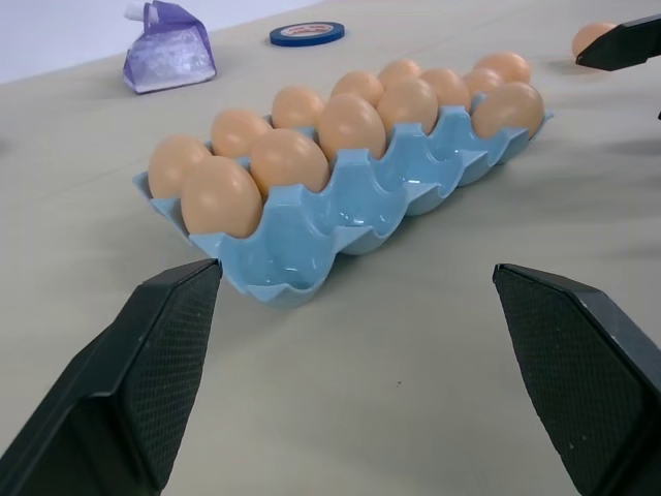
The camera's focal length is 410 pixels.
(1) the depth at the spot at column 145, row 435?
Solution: 2.5 in or so.
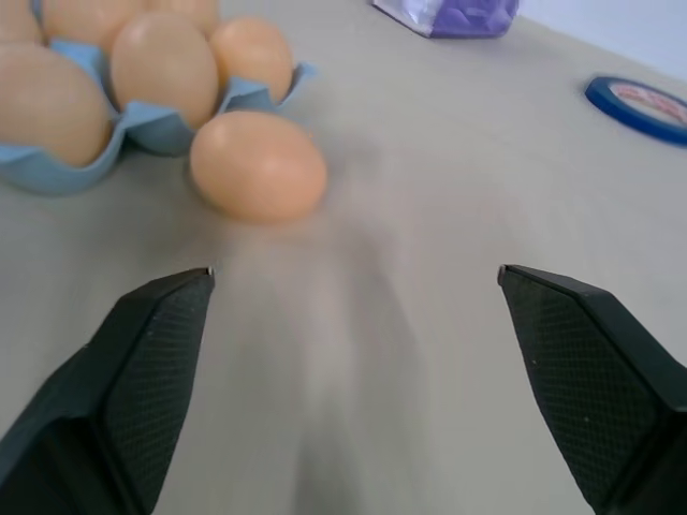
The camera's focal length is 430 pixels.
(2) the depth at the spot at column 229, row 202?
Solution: 6.3 in or so.
